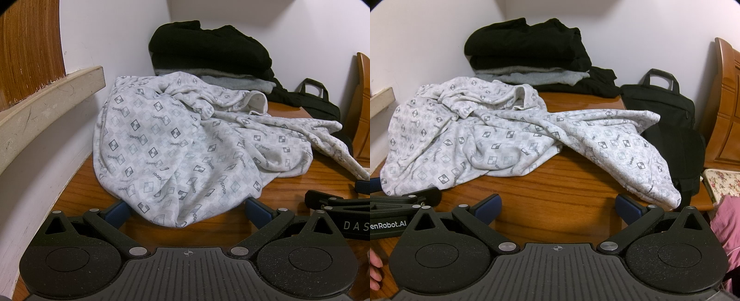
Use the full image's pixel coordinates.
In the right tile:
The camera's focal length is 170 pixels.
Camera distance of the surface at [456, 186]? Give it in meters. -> 0.165 meters.
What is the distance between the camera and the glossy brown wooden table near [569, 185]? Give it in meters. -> 0.171 meters.
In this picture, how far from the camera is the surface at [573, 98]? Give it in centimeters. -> 35.7 centimeters.
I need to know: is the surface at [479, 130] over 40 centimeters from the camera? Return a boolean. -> False
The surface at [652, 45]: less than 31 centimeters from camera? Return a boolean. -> False
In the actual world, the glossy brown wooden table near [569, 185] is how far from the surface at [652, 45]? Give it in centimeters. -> 67.8 centimeters.
